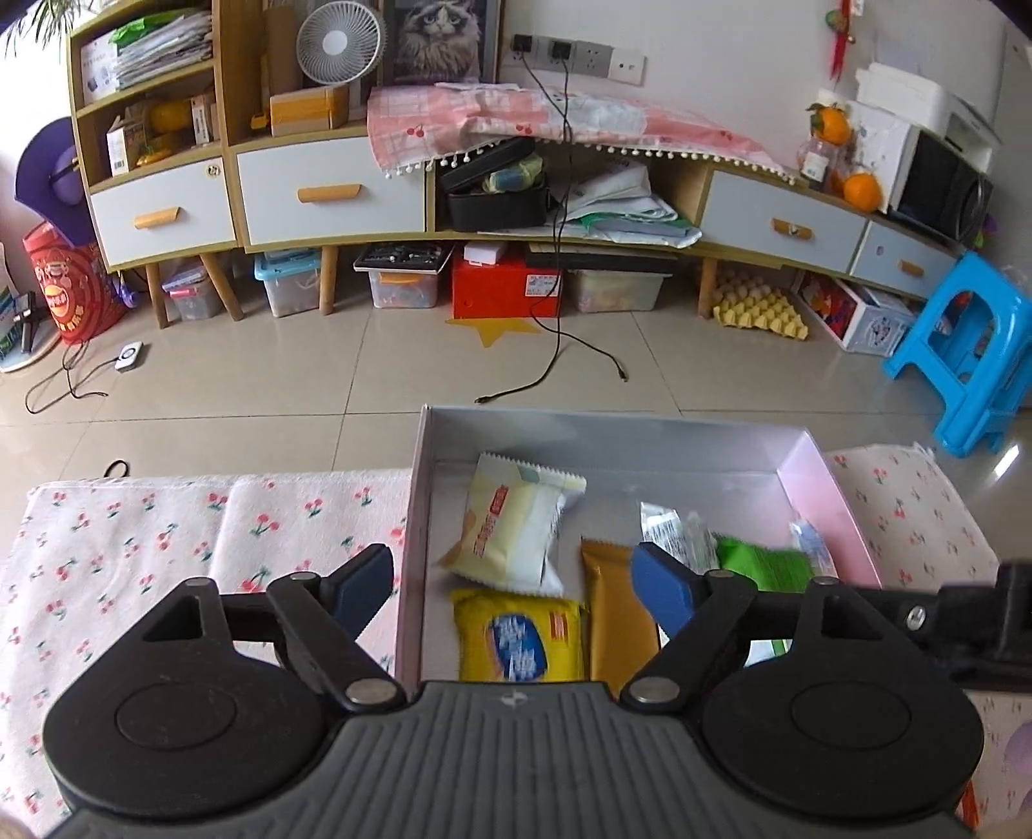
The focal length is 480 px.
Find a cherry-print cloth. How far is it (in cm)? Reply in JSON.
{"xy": [162, 543], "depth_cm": 22.6}
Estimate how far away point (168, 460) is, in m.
0.68
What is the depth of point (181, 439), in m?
0.71
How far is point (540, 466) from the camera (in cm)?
28.8
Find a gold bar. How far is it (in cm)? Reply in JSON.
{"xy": [616, 614], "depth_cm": 20.9}
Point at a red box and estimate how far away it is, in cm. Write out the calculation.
Location: (504, 284)
Opposite edges: (449, 290), (555, 287)
Size in pixels = √((555 − 449)² + (290 − 287)²) = 106 px
Physical size ≈ 21.6 cm
Depth = focal length × physical size / size in pixels = 480 × 21.6 / 106 = 97.8 cm
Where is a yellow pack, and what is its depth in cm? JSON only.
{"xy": [516, 636], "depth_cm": 19.2}
